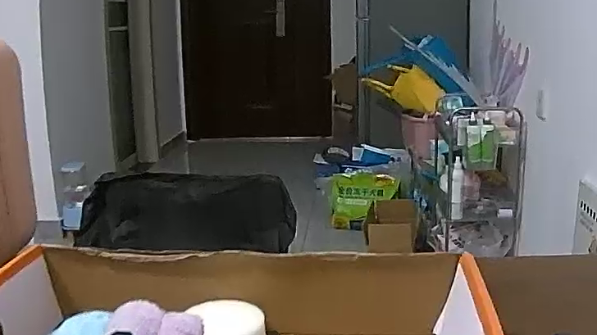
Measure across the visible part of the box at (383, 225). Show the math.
Actual size ≈ 19.1 cm
Edges: (364, 225), (417, 225)
Apparent size = 417 - 364 = 53 px
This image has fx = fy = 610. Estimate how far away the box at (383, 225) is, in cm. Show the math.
Distance from the camera = focal length * actual size / apparent size = 610 * 19.1 / 53 = 219.8 cm
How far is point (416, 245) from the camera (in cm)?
239.2
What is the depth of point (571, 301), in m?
0.492
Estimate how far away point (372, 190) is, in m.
2.681
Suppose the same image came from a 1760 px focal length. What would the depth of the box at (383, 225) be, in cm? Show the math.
Distance from the camera = focal length * actual size / apparent size = 1760 * 19.1 / 53 = 634.3 cm
